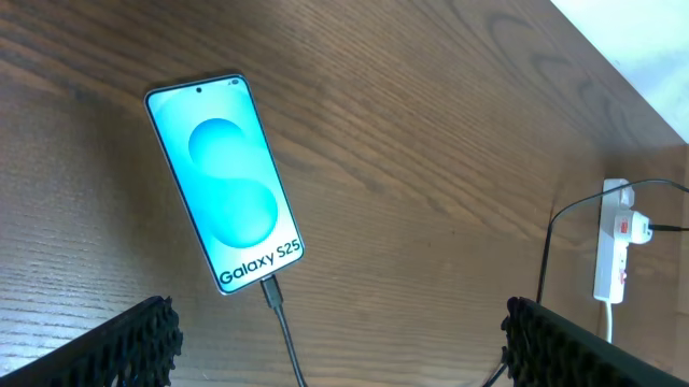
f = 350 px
### How far forward of the tool tip is the phone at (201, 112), along the tool axis? Measure in mm. Format: JSON
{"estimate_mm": 166}

### The phone — how much sideways and how much up or down to line up? Measure in mm. Format: JSON Use signs: + is right and down.
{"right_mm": -98, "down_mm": -18}

